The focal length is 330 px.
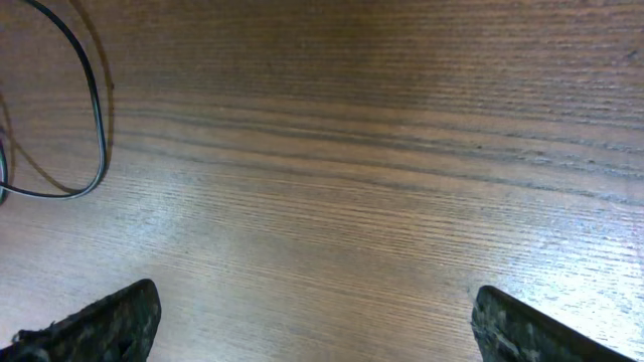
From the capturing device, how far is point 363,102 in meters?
0.146

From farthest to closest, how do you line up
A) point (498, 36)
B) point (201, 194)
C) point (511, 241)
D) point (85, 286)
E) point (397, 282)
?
point (85, 286) → point (201, 194) → point (397, 282) → point (511, 241) → point (498, 36)

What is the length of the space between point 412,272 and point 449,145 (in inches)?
2.69

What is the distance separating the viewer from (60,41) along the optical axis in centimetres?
18.7

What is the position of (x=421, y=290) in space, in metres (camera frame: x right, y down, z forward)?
(0.053, 0.057, 0.170)

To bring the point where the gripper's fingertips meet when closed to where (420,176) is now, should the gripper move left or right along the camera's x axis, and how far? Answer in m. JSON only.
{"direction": "right", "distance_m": 0.046}

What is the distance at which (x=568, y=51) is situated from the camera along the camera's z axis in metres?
0.117

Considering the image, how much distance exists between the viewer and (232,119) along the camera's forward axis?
16.9 cm

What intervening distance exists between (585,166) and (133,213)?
9.78 inches

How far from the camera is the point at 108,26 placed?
174 mm

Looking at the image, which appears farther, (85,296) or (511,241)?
(85,296)

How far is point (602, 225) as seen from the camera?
13.3 cm

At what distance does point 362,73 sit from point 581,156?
93 millimetres

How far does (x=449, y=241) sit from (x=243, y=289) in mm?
130

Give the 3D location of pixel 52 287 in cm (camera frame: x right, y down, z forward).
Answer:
(-23.2, 9.3, 28.2)

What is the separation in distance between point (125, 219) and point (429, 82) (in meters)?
0.210

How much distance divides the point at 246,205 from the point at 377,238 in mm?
76

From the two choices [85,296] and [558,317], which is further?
[85,296]

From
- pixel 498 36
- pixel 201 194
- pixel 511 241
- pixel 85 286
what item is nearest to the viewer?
pixel 498 36

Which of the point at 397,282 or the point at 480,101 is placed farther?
the point at 397,282

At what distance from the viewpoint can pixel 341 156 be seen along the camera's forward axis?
158 millimetres

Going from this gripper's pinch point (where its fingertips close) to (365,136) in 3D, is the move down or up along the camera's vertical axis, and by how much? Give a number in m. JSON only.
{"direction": "up", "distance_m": 0.055}

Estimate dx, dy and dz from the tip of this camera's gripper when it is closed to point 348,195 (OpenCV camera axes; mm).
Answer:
(15, -27, 69)

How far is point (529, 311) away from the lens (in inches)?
2.94

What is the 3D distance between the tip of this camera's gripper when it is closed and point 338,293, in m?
0.098

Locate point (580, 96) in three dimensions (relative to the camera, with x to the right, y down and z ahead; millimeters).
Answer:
(97, -31, 121)

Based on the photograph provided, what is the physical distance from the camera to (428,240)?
0.159 meters
